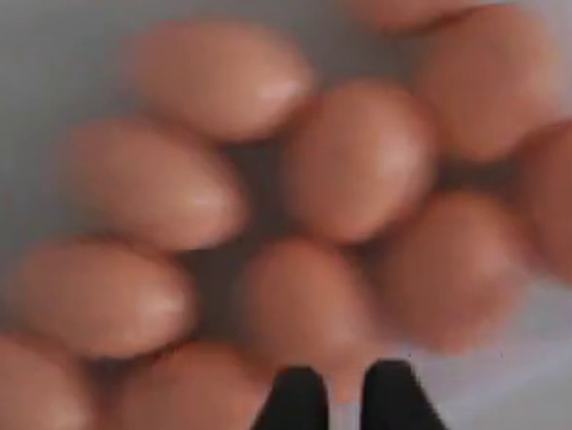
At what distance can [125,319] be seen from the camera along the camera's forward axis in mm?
304

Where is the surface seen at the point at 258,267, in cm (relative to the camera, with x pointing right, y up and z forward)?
(-0.9, -1.7, 31.2)

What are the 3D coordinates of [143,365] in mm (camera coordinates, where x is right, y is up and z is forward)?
(-47, -49, 318)

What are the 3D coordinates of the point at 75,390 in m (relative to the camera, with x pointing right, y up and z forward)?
(-0.067, -0.056, 0.310)

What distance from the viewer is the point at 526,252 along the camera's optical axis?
0.30m

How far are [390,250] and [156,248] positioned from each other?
0.248 feet

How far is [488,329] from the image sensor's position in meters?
0.29

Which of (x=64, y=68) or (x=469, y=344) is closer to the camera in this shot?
(x=469, y=344)

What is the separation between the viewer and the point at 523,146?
29.9cm

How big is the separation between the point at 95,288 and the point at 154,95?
6.4 centimetres

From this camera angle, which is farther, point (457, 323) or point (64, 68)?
point (64, 68)

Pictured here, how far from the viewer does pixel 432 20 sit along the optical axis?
301mm

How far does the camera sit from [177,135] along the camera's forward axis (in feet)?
1.00

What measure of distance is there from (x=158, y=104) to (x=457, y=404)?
0.487 ft

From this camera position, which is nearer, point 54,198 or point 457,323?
point 457,323

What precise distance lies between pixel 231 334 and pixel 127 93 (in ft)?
0.31

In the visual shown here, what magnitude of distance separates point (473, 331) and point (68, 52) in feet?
0.57

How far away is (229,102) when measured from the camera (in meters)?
0.29

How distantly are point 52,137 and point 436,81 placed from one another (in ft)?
0.46

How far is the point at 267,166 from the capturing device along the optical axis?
33.5 cm

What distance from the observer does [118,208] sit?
1.001 ft
